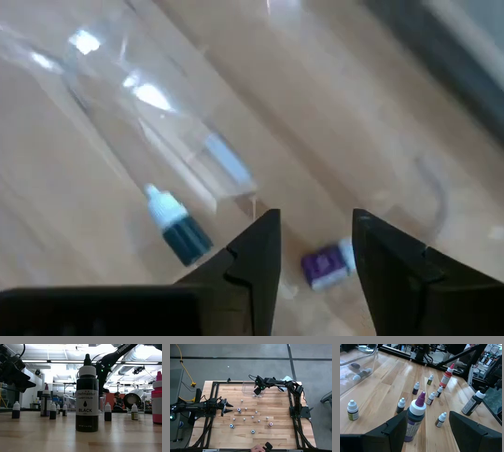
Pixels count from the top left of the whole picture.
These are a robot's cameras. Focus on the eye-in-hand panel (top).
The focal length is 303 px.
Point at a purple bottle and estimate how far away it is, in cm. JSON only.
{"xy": [325, 264], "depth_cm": 17.0}
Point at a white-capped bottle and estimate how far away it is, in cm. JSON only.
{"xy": [174, 228], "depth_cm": 15.8}
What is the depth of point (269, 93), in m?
0.18
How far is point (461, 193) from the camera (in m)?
0.18
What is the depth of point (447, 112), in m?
0.18
